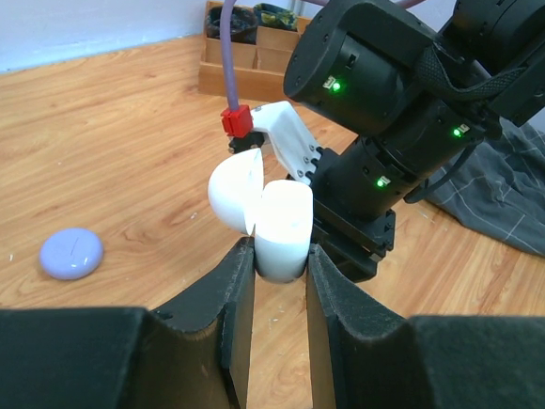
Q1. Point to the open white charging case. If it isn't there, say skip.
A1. (281, 228)

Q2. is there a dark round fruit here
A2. no

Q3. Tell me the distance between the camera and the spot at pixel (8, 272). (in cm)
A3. roughly 31.7 cm

